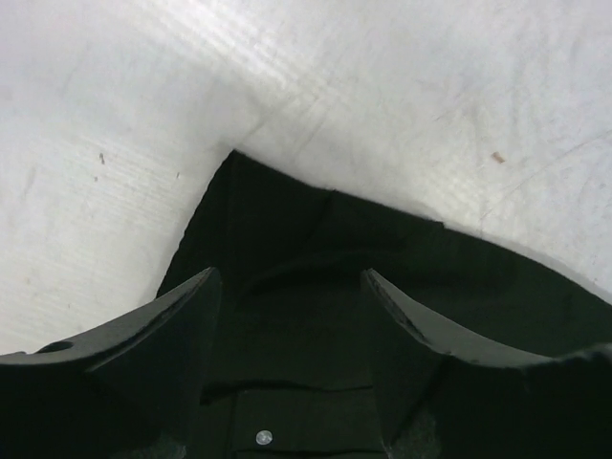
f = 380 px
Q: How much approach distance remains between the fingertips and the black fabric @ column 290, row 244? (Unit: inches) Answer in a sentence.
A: The gripper's remaining advance to be level with the black fabric @ column 290, row 244 is 2.2 inches.
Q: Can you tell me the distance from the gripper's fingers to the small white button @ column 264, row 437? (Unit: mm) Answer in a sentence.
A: The small white button @ column 264, row 437 is located 183 millimetres from the end effector's fingertips.
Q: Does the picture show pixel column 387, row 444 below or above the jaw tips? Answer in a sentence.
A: In the picture, pixel column 387, row 444 is below the jaw tips.
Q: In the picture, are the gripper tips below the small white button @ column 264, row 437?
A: No.
